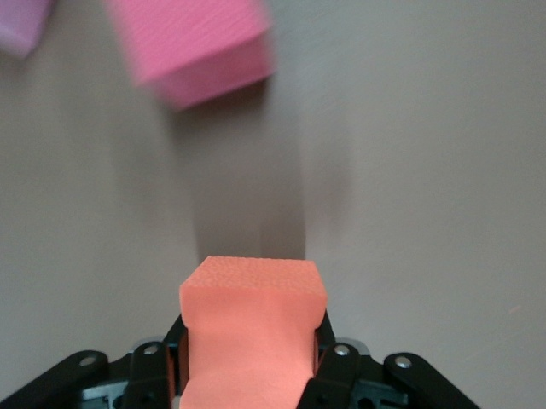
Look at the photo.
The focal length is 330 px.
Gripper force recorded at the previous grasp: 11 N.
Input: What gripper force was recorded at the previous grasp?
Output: 11 N
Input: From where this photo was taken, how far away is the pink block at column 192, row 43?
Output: 0.142 m
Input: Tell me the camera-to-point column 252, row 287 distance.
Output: 0.126 m
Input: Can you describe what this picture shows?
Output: A black gripper holds an orange block above a plain grey surface, with a pink block and part of a purple one near the top edge.
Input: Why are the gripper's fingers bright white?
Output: They aren't white; the gripper's fingers are black.
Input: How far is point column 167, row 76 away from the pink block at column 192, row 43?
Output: 0.018 m
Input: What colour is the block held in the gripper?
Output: The held block is orange.
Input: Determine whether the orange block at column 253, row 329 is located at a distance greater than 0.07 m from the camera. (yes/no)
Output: yes
